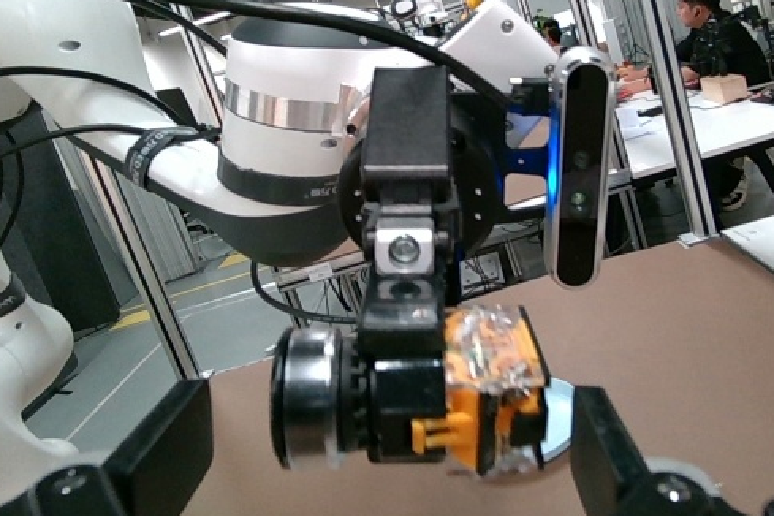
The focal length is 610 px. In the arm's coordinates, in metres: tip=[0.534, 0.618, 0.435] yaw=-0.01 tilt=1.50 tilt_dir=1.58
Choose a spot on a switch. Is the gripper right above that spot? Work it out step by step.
Switch: pixel (434, 387)
Where the gripper would land: below the picture
Error right in the picture ≈ 0.006 m
Error up in the picture ≈ 0.025 m
Picture right, in the arm's axes = (cos(yaw), sin(yaw)) = (cos(-0.01), sin(-0.01)) = (1.000, -0.010)
Picture up, in the arm's axes = (-sin(yaw), cos(yaw)) = (0.010, 1.000)
Move = error right × picture right + error up × picture up = 0.006 × (1.000, -0.010) + 0.025 × (0.010, 1.000) = (0.006, 0.025) m
New position = tip + move = (0.534, 0.618) + (0.006, 0.025) = (0.540, 0.643) m
Distance to move = √(0.006² + 0.025²) = 0.026 m
Lined up (within 0.02 m)? 0.026 ≥ 0.02, so no
